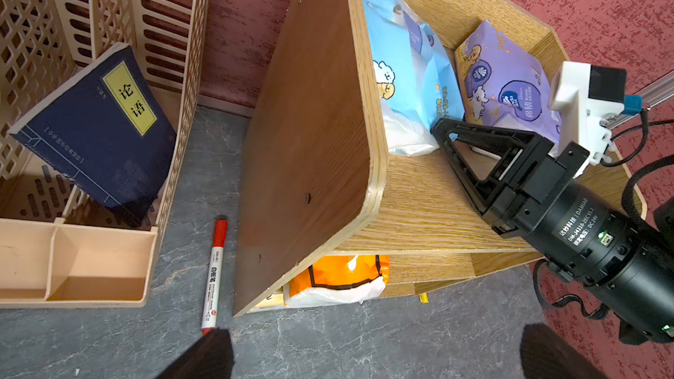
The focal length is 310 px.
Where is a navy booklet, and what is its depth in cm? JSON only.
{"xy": [102, 124], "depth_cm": 33.5}
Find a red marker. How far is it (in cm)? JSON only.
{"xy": [215, 270], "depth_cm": 42.7}
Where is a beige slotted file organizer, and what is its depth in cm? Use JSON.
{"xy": [102, 270], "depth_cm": 37.3}
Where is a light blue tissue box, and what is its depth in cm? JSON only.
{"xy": [409, 69], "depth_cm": 25.0}
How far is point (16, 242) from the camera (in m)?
0.32
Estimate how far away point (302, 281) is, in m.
0.27
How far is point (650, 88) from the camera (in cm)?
68.0
